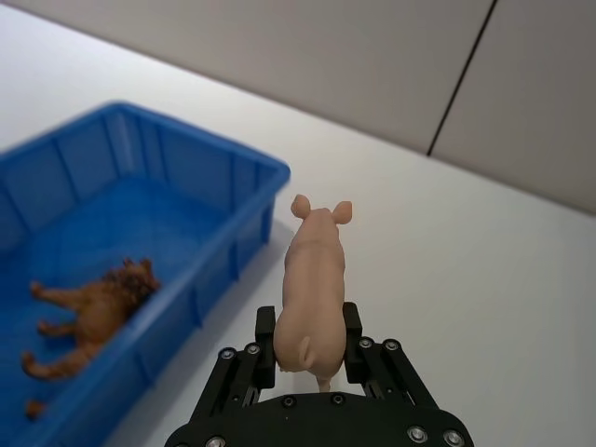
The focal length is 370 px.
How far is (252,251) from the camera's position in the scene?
0.295 meters

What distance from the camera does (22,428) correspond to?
0.638ft

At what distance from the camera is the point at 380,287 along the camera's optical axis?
29.9cm

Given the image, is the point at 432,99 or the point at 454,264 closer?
the point at 454,264

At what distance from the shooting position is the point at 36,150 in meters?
0.263

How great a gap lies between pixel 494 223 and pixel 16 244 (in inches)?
16.84

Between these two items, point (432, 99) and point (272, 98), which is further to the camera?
point (272, 98)

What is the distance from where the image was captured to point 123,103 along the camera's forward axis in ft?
1.058

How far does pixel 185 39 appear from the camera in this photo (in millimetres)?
533

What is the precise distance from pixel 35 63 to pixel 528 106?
2.049ft

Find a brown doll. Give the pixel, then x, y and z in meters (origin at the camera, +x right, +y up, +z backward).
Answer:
(94, 321), at (-0.119, -0.058, -0.215)

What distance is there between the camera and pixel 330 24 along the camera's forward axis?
430 mm

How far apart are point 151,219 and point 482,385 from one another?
28.5 centimetres

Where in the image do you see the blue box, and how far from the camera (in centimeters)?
[237, 163], 29.8 centimeters

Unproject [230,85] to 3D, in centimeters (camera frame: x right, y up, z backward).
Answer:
(-9.8, 20.6, -54.1)

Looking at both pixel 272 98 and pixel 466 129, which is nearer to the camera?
pixel 466 129

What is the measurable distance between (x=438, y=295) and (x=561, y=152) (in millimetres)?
240

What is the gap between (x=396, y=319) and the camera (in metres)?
0.277

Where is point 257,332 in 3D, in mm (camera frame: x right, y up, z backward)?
(-16, -46, -155)

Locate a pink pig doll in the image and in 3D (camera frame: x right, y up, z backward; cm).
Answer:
(314,270), at (0.8, -2.1, -16.3)
